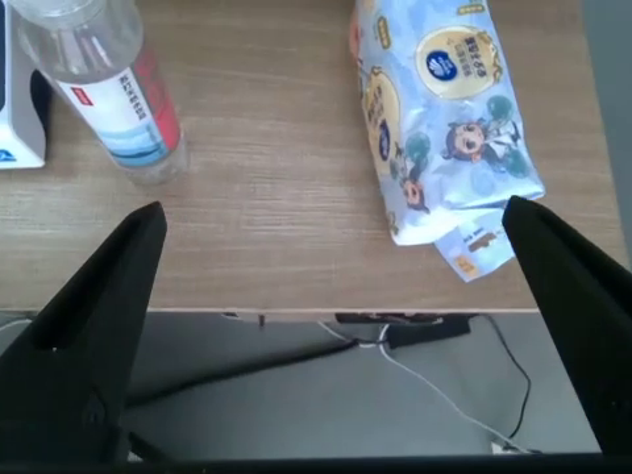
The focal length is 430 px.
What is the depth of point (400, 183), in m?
0.311
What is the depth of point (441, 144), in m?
0.278
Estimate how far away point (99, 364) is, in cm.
7.8
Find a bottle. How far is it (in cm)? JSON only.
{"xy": [82, 34], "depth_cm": 18.5}
